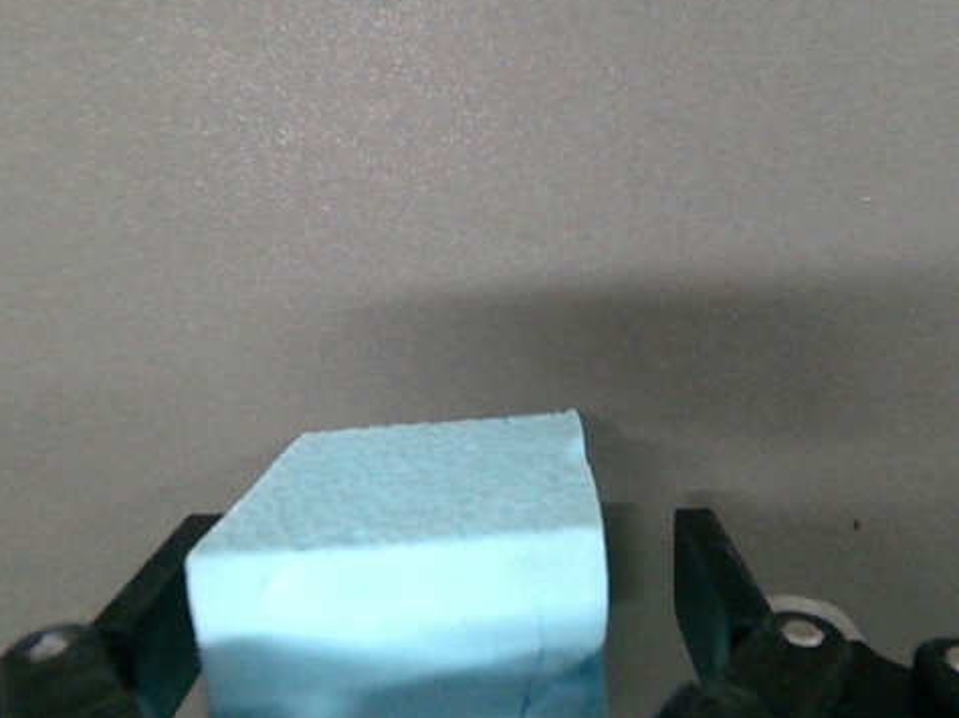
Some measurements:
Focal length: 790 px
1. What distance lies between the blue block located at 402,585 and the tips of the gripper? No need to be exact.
approximately 0.07 m
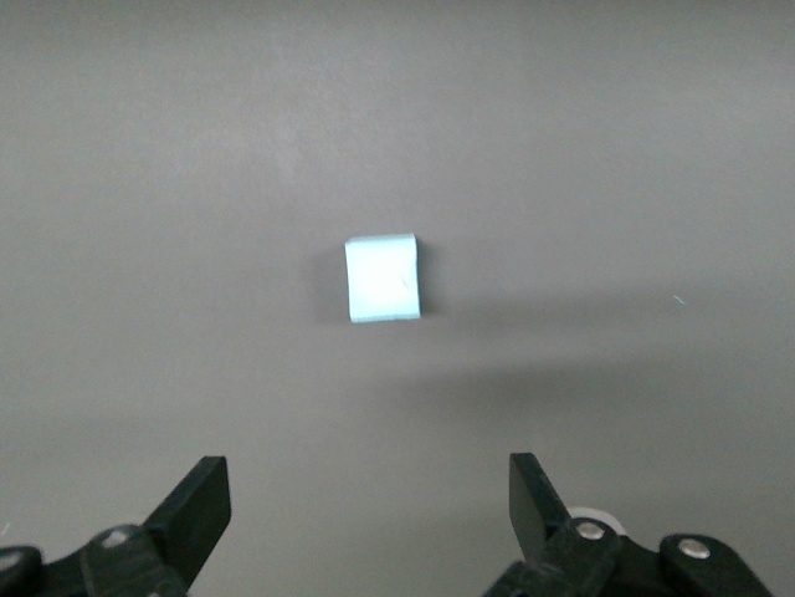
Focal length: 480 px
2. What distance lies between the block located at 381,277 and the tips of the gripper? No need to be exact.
approximately 0.26 m
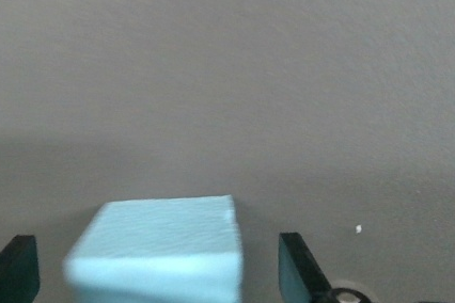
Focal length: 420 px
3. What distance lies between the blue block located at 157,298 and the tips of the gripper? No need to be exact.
approximately 0.03 m
